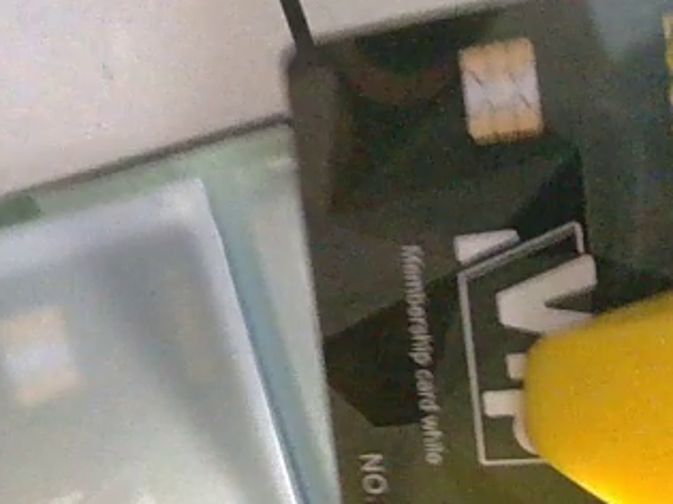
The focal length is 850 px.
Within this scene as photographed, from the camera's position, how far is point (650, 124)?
0.107 m

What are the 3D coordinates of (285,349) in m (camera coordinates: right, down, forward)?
(-0.008, 0.014, 0.123)

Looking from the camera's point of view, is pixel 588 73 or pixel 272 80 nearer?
pixel 588 73

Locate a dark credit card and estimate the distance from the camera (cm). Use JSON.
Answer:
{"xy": [511, 203], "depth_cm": 11.0}

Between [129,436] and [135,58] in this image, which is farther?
[135,58]

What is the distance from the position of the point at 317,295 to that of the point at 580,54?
4.3 centimetres

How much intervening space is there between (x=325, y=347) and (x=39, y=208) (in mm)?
43

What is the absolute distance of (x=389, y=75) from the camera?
111 mm

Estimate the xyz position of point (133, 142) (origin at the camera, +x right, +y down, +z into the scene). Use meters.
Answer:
(-0.031, -0.017, 0.127)

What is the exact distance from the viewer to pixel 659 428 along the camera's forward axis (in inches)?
3.77

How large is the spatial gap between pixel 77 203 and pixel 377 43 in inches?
1.73

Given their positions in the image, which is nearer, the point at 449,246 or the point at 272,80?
the point at 449,246

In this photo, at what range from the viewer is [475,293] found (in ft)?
0.365

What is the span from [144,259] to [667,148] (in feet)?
0.216

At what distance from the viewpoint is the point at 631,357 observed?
98 millimetres

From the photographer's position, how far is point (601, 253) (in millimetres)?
109

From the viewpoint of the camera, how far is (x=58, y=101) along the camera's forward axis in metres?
0.120

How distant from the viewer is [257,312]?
0.397 feet
